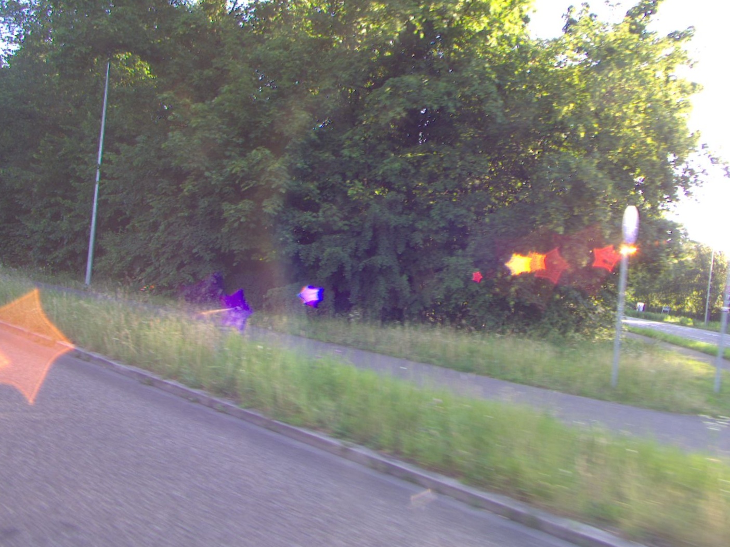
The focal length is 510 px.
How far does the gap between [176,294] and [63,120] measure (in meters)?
14.3

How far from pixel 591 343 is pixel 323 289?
7.48m

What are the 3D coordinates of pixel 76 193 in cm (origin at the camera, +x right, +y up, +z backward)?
(-1200, 319, -2229)

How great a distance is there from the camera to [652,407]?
7.29 m

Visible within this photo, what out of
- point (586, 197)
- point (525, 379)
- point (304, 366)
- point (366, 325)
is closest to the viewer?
point (304, 366)

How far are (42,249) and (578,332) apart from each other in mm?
21052

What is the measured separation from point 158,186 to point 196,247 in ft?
6.85

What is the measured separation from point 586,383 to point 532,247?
609cm

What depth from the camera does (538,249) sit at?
13403 mm

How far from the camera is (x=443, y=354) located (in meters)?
9.86

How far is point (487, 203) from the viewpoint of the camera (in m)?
15.3

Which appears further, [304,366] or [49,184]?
[49,184]

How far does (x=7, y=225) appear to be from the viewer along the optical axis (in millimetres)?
24444

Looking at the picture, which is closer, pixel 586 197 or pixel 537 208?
pixel 586 197

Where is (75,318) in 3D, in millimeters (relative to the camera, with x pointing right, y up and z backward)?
(-4685, -715, -8609)

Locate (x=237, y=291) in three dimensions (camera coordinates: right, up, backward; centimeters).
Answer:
(-413, -56, -1701)

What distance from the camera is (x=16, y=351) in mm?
7759

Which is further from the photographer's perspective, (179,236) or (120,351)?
(179,236)

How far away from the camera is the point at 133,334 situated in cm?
763

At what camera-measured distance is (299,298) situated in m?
14.1

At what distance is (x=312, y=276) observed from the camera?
15.4m

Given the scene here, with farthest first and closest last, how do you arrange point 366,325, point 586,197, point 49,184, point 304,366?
point 49,184
point 366,325
point 586,197
point 304,366

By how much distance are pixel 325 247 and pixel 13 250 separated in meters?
17.2
